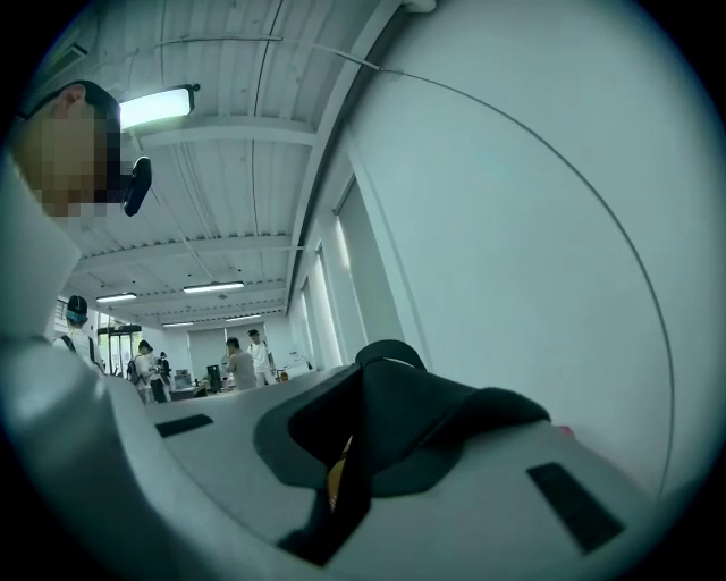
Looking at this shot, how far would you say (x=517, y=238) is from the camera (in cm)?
37.0

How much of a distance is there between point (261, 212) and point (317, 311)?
1.600 m

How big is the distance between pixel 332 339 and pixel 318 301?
606mm

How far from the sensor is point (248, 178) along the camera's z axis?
1454 mm

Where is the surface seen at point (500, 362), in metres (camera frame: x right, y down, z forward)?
(0.431, 0.251, 0.422)

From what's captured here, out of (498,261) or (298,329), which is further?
(298,329)

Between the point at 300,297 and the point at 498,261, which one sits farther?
the point at 300,297

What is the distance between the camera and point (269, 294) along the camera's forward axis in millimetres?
4092

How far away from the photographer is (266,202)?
6.096 feet

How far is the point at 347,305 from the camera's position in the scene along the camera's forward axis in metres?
1.571

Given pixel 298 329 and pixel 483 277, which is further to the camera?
pixel 298 329

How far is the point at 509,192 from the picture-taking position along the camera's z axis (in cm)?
36.4

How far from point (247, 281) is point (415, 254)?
4228 millimetres

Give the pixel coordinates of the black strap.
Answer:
(391, 414)

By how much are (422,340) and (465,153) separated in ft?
2.432

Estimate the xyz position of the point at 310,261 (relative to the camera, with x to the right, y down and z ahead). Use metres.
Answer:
(-0.845, -0.338, 2.623)

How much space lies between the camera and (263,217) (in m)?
2.080

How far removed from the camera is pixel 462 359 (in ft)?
1.784
